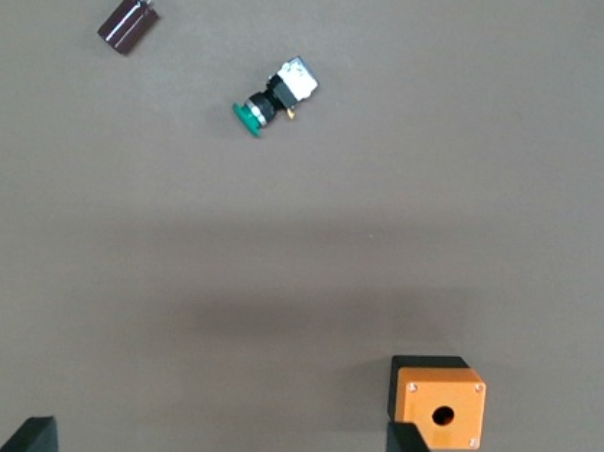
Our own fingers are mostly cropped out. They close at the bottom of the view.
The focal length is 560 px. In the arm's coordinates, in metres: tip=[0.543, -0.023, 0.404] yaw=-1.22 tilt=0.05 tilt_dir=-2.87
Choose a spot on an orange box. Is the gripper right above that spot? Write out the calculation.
Orange box: at (438, 392)
Spot straight below the gripper: (250, 223)
Offset right in the image: about 0.179 m
Offset up in the image: about -0.159 m
Image right, in the arm's axes = (cos(yaw), sin(yaw)) = (cos(-1.22), sin(-1.22)) = (0.344, -0.939)
Image up, in the arm's axes = (-sin(yaw), cos(yaw)) = (0.939, 0.344)
Move = offset right * image right + offset up * image up = 0.179 * (0.344, -0.939) + (-0.159) * (0.939, 0.344) = (-0.088, -0.223) m
Goal = tip + move = (0.543, -0.023) + (-0.088, -0.223) = (0.455, -0.246) m
Length of the move = sqrt((-0.088)^2 + (-0.223)^2) = 0.240 m
Lined up (within 0.02 m)? 0.240 >= 0.02, so no
